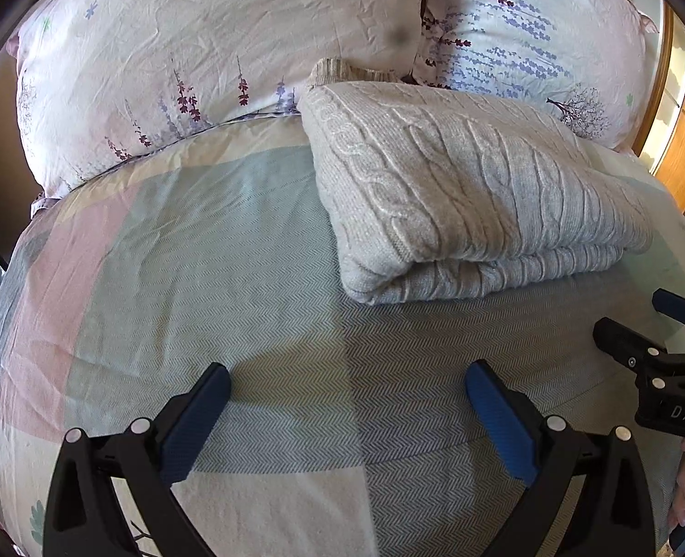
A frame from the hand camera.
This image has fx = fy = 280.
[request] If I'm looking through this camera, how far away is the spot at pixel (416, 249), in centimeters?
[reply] 8cm.
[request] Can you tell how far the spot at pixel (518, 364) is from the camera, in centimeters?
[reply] 10cm.
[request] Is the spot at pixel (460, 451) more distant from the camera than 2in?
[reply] Yes.
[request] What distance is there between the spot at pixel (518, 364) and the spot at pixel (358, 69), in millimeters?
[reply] 286mm.
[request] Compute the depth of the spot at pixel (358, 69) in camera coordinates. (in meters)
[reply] 0.23m.
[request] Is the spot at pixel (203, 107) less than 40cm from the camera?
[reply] Yes.
